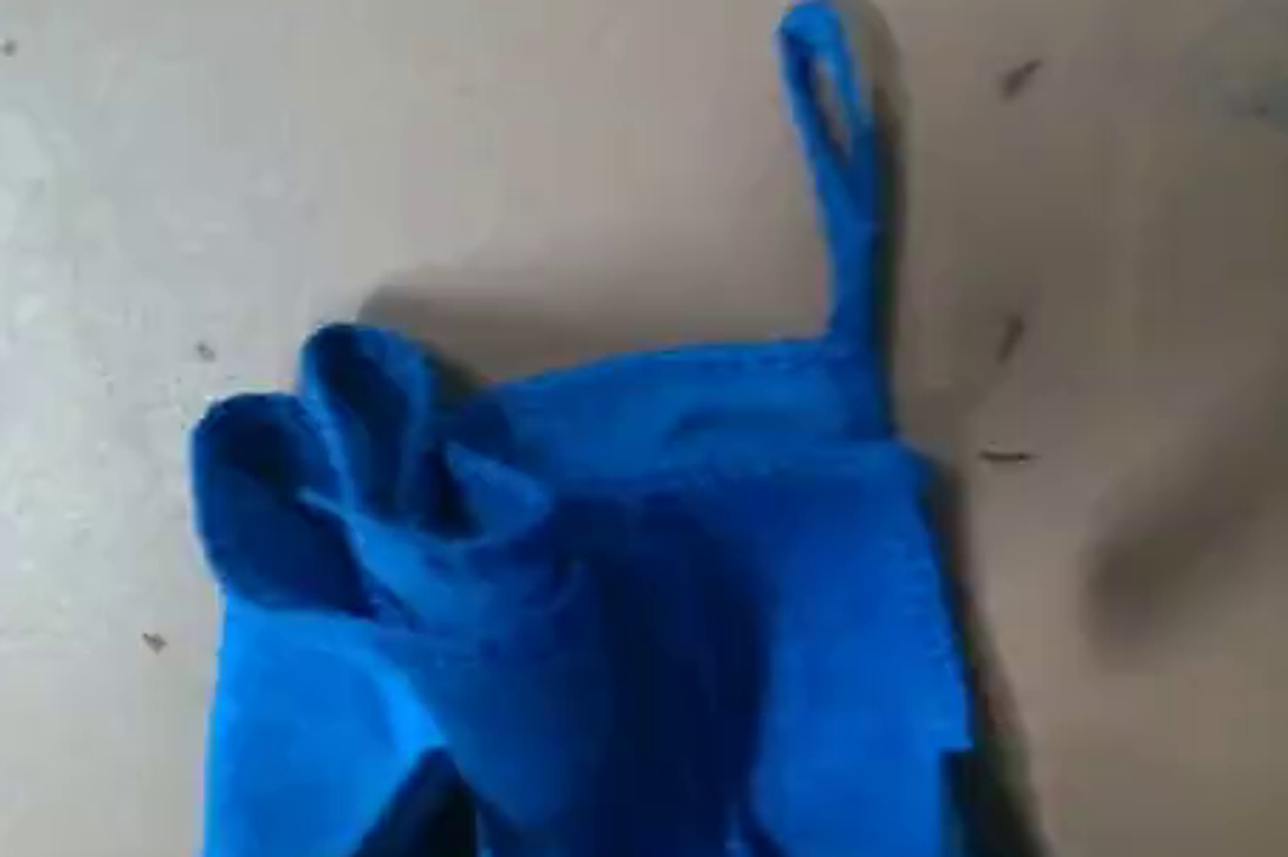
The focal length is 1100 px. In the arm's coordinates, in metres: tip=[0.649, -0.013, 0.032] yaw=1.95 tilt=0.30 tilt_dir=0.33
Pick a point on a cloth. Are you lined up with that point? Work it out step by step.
Cloth: at (601, 623)
Where the gripper would land: (721, 699)
Offset right in the image ≈ -0.016 m
Offset up in the image ≈ 0.019 m
Image right, in the arm's axes = (cos(yaw), sin(yaw)) = (cos(1.95), sin(1.95)) = (-0.370, 0.929)
Image up, in the arm's axes = (-sin(yaw), cos(yaw)) = (-0.929, -0.370)
Move = offset right × image right + offset up × image up = -0.016 × (-0.370, 0.929) + 0.019 × (-0.929, -0.370) = (-0.012, -0.022) m
New position = tip + move = (0.649, -0.013) + (-0.012, -0.022) = (0.637, -0.035) m
Distance to move = √((-0.012)² + (-0.022)²) = 0.025 m
Lined up (within 0.02 m)? 0.025 ≥ 0.02, so no
